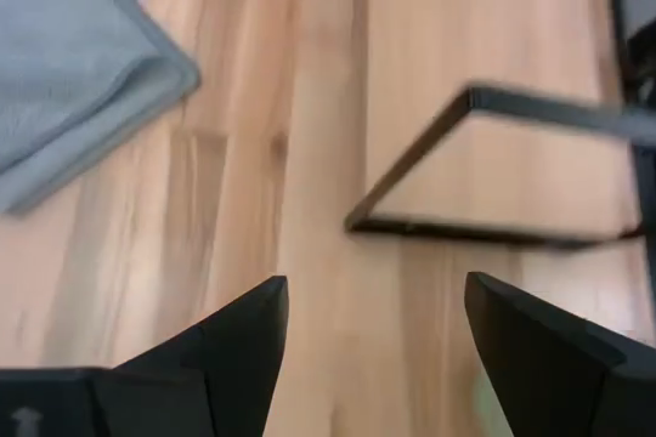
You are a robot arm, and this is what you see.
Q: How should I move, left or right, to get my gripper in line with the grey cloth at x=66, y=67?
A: left
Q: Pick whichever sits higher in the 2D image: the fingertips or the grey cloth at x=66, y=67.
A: the grey cloth at x=66, y=67
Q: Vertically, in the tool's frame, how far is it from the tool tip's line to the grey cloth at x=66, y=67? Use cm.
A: 6.4 centimeters up
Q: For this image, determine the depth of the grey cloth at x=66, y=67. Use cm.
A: 24.8 centimeters
